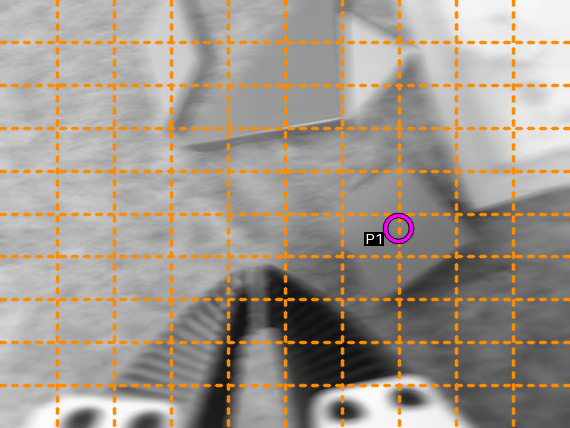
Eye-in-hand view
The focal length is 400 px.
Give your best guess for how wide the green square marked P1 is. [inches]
1.3 inches
